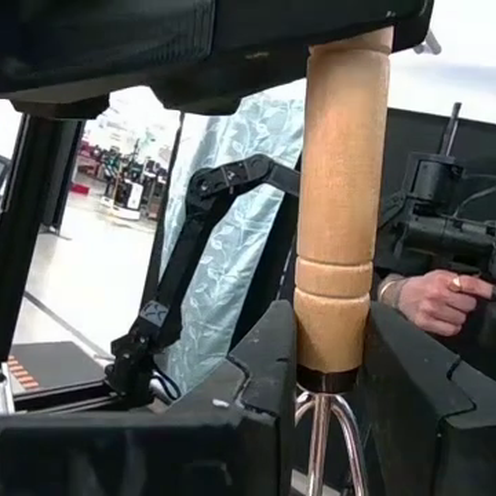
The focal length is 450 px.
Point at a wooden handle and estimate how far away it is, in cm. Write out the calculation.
Location: (346, 94)
Endpoints: (324, 374), (351, 39)
Apparent span = √((351 - 324)² + (374 - 39)²) = 336 px
True span ≈ 6.9 cm
Distance from the camera = focal length · true span / apparent span = 450 · 6.9 / 336 = 9.2 cm
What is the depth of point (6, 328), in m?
0.54
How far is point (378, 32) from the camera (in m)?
0.09
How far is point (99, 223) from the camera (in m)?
4.00
